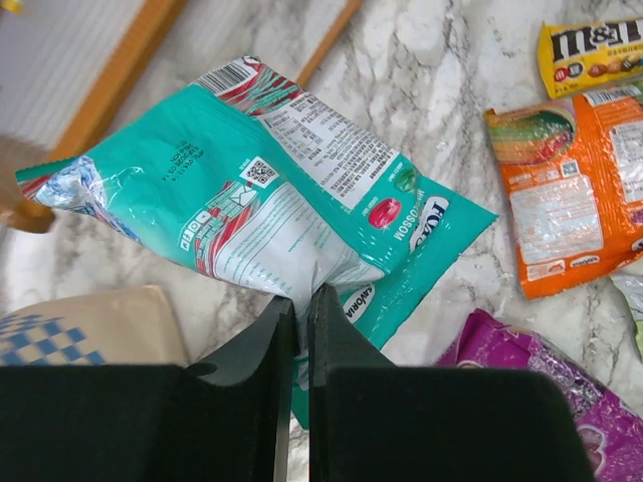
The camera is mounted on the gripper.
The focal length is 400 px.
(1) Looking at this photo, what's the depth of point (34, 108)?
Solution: approximately 278 mm
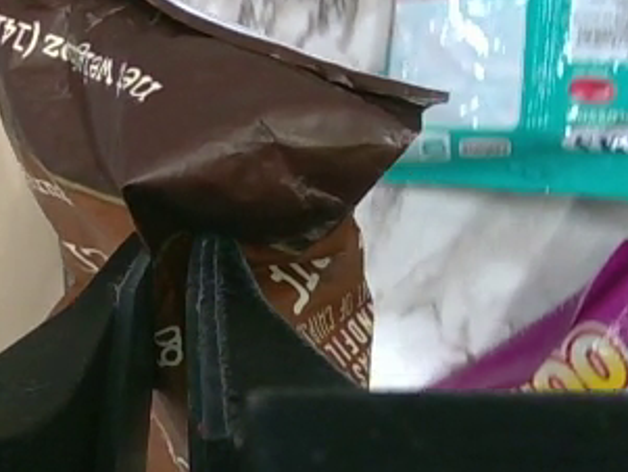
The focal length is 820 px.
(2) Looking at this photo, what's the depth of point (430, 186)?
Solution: approximately 399 mm
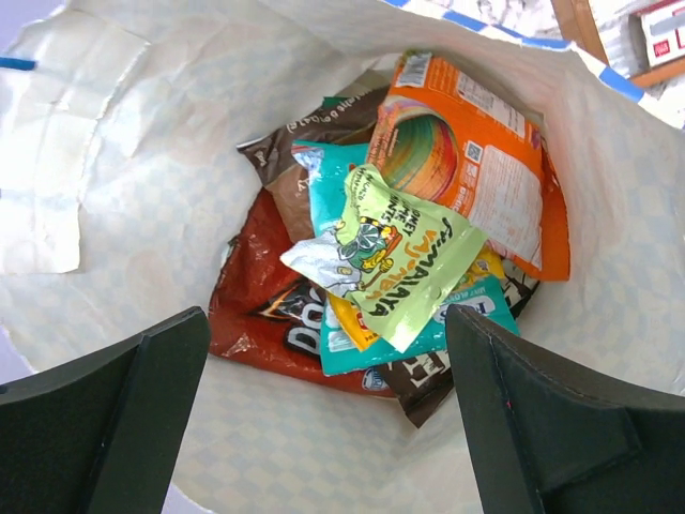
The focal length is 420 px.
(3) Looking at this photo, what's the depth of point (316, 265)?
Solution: approximately 236 mm
